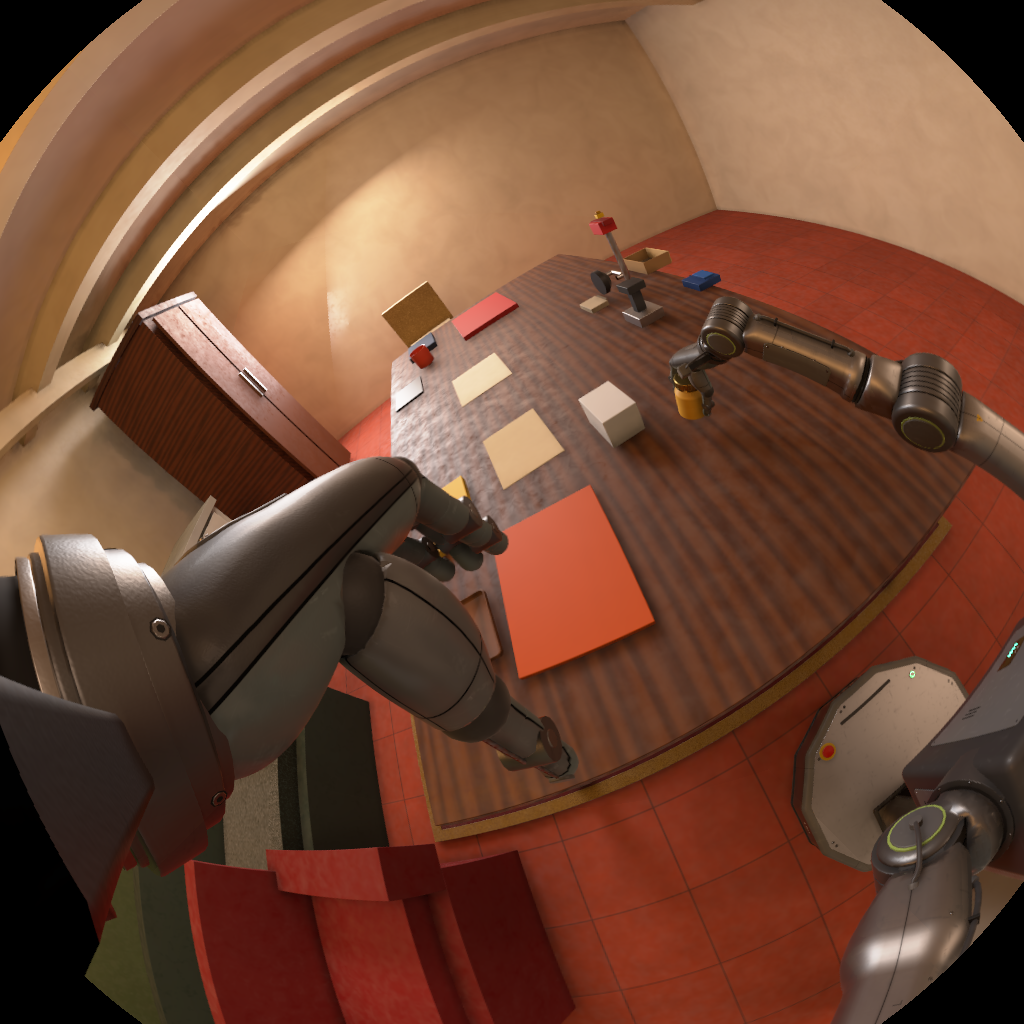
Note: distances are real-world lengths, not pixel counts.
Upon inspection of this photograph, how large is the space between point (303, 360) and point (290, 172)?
2228mm

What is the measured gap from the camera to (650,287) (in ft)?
4.05

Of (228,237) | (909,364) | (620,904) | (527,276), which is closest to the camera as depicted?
(909,364)

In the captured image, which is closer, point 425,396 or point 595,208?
point 425,396

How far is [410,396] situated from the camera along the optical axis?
65.93 inches

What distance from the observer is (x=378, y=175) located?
104.01 inches

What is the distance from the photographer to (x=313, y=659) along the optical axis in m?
0.06

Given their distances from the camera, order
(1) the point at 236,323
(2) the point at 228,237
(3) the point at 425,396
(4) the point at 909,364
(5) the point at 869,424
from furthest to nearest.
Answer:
(1) the point at 236,323, (2) the point at 228,237, (3) the point at 425,396, (5) the point at 869,424, (4) the point at 909,364

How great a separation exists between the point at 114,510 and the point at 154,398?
1.01 meters

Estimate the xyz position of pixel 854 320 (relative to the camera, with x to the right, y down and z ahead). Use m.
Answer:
(2.181, -1.220, 1.498)

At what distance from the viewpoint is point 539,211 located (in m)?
3.32

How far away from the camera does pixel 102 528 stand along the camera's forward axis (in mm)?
1754

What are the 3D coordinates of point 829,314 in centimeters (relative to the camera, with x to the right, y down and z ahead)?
(208.1, -129.4, 163.5)

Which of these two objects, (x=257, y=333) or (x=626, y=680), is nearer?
(x=626, y=680)

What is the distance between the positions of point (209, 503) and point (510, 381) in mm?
2274

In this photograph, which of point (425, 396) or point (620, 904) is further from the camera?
point (425, 396)

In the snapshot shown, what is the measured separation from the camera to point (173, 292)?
2.56 m

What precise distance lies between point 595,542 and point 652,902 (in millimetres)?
1210

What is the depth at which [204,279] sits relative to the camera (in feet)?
8.71

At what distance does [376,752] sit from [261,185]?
499.3 centimetres

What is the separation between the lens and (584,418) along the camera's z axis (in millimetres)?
955

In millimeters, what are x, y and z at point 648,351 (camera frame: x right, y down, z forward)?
(398, -467, 993)

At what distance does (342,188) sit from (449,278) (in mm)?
1623
